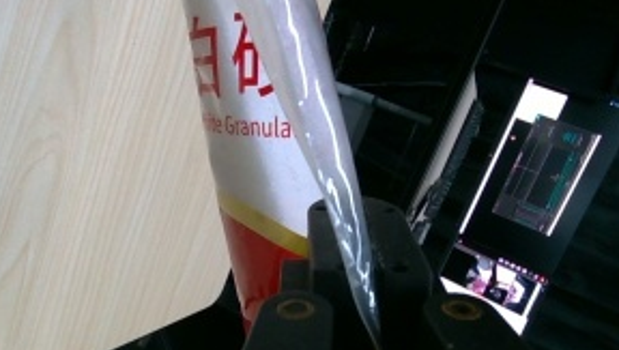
Q1. At what distance from the camera does the spot at column 602, row 44 appear, in m? Answer in JSON.
A1. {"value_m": 1.510}

Q2. I'd like the distance from the camera to the spot at column 153, row 106. [m] Answer in JSON.
A2. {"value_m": 0.396}

Q3. closest to cam between the spot at column 52, row 31 and the spot at column 519, row 20? Answer in JSON.
A3. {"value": "spot at column 52, row 31"}

Q4. What's the range from the camera to the spot at column 44, row 86, in m? Answer in JSON.
A4. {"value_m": 0.300}

Q5. is the spot at column 80, row 263 nearer to camera compared to the spot at column 216, row 228
Answer in JSON.
A5. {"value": true}

